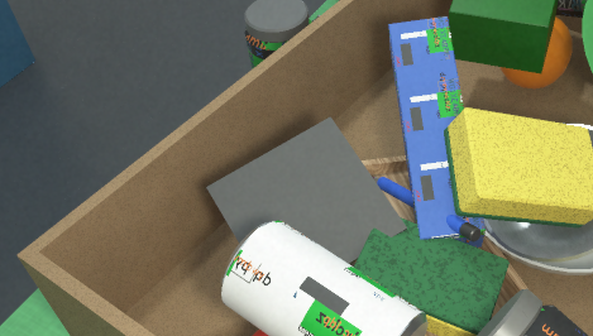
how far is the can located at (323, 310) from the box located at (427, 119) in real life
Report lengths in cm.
approx 19 cm
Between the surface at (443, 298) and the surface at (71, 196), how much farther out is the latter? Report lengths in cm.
133 cm behind.
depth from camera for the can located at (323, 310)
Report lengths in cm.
Depth: 43 cm.
